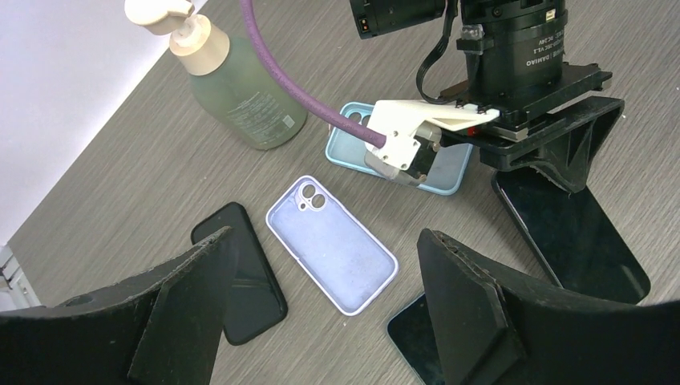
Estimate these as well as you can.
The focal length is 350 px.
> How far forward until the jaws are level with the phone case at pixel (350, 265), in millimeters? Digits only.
90
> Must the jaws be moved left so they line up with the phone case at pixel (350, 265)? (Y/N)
N
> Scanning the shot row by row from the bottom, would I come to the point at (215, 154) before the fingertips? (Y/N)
N
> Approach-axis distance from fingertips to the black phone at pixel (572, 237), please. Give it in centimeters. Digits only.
8.0
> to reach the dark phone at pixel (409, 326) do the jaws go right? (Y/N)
Y
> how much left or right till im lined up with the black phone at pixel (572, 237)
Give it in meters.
right by 0.206
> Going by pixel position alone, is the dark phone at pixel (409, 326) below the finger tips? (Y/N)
Y
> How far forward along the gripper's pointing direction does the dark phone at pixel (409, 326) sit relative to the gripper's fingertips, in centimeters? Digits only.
2.8
